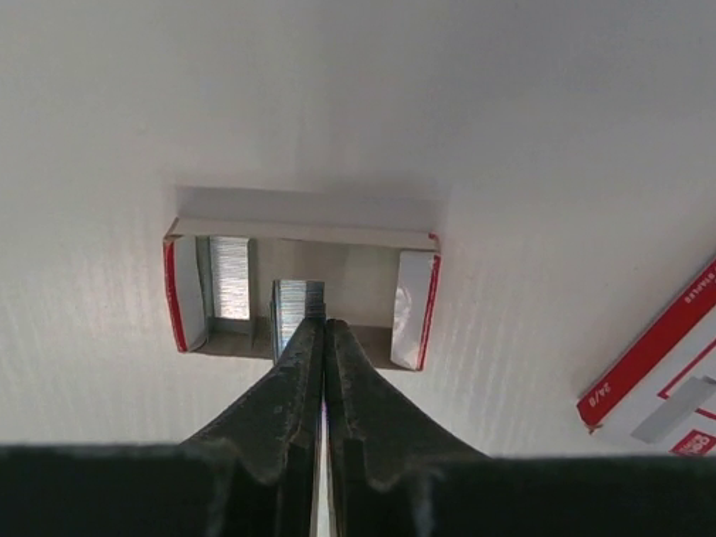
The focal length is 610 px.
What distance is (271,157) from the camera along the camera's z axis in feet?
0.476

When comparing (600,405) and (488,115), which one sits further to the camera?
(600,405)

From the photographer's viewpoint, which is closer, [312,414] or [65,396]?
[312,414]

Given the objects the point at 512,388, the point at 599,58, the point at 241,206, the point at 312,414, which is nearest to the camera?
the point at 312,414

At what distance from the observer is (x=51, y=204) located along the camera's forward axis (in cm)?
15.5

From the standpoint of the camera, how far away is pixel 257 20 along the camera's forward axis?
12.9 cm

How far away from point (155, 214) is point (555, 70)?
0.102 meters

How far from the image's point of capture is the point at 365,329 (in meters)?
0.169

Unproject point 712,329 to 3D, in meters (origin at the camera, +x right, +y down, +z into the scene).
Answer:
(0.086, 0.015, 0.151)

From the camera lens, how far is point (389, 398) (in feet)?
0.308

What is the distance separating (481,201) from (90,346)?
12.1 centimetres

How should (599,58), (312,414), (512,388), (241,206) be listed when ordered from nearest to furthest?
(312,414), (599,58), (241,206), (512,388)

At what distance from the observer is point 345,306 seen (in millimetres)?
166

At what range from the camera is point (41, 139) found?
5.72 inches

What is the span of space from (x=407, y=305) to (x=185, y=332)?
0.060 meters

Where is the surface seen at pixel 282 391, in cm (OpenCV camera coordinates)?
(-1.2, 1.9, 9.6)

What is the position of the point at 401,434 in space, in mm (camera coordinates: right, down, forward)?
(6, 22, 80)

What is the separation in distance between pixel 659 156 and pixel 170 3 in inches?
4.50

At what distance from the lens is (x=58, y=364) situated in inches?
7.24

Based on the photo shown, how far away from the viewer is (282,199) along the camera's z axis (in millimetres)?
151

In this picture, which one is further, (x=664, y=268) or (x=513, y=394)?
(x=513, y=394)

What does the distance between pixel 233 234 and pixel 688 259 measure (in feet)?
0.373

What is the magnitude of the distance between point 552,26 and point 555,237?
0.051 meters
